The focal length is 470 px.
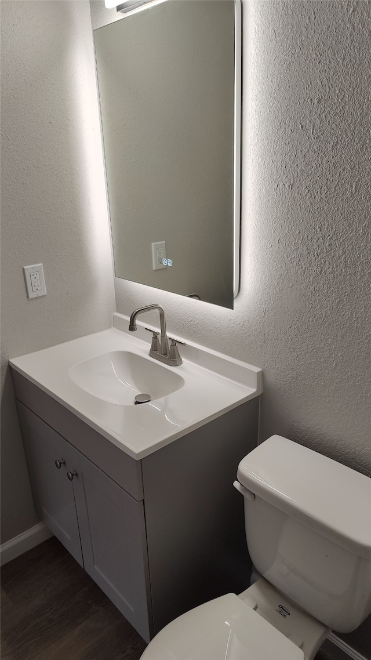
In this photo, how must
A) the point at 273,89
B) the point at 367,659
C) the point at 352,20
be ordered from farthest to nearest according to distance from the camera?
1. the point at 367,659
2. the point at 273,89
3. the point at 352,20

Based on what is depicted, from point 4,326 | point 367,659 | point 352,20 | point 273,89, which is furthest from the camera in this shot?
point 4,326

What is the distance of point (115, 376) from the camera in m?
1.74

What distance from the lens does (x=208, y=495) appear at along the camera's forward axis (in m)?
1.43

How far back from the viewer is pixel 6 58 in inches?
57.6

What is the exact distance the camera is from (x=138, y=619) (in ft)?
4.68

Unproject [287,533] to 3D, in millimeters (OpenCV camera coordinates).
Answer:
(257, 512, 1174)

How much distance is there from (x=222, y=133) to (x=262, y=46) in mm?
226

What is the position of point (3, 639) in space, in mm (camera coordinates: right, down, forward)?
(-624, 1058, 1599)

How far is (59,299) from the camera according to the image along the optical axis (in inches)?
71.1

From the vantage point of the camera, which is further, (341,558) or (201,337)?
(201,337)

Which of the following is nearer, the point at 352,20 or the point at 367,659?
the point at 352,20

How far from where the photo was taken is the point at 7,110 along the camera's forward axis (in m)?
1.50

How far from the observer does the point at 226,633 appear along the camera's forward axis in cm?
113

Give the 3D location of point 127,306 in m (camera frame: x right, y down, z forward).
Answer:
(-0.24, -0.10, 1.92)

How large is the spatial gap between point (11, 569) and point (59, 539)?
9.2 inches

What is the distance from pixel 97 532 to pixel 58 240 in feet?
3.39

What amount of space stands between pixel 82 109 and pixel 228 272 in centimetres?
85

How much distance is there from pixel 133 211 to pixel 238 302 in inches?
23.1

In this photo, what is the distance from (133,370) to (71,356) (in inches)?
9.3

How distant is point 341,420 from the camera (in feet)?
4.19

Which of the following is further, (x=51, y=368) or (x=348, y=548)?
(x=51, y=368)

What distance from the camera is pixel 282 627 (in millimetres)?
1199
